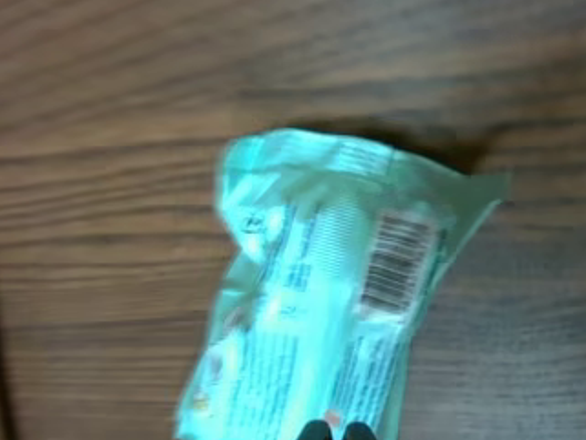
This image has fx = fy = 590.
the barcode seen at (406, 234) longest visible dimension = 0.9in
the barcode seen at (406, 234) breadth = 0.5in
